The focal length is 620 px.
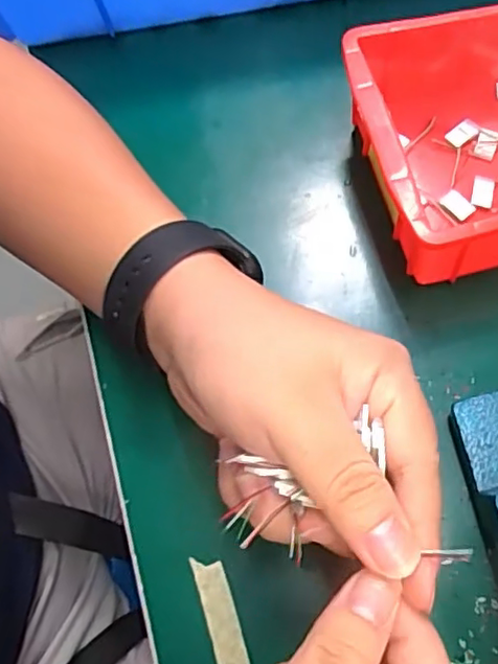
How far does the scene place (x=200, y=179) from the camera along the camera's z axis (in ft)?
1.173

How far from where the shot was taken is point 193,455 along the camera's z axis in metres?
0.304

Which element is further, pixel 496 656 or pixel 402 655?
pixel 496 656

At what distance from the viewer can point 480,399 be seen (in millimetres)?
280

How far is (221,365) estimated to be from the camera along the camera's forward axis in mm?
230

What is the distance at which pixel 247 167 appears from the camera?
359 mm

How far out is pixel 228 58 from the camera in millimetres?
388

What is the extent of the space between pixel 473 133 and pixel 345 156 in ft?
0.250

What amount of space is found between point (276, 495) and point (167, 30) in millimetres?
296

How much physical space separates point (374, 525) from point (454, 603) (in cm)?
10.1

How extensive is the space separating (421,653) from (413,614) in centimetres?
1.1

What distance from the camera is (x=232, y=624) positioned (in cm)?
27.7

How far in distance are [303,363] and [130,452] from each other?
4.68 inches

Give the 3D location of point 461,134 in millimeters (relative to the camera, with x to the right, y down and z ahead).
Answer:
(125, -116, 343)

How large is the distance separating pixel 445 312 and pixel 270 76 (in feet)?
0.597

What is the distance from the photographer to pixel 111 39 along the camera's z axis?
38.8 centimetres

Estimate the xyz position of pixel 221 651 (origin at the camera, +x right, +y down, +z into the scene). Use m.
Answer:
(-0.008, 0.133, 0.274)

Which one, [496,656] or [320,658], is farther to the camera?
[496,656]

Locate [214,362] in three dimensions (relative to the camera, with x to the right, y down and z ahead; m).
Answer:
(-0.009, 0.010, 0.231)

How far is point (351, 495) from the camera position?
20.1cm
